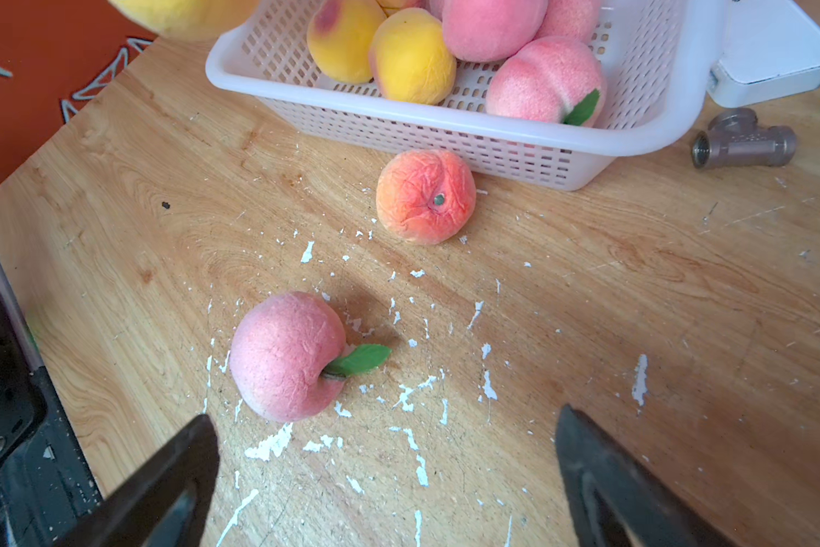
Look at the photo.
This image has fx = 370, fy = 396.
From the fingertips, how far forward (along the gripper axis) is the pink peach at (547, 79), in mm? The pink peach at (547, 79): 197 mm.
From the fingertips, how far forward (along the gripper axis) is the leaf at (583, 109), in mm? The leaf at (583, 109): 184 mm.
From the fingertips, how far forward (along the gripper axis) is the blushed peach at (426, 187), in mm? The blushed peach at (426, 187): 169 mm.
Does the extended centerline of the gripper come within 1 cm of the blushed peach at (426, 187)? Nope
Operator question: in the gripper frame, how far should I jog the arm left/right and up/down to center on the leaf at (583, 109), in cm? You'd move 12.6 cm to the right and 4.2 cm up.
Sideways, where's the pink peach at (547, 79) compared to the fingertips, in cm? 10.4 cm to the right, approximately.
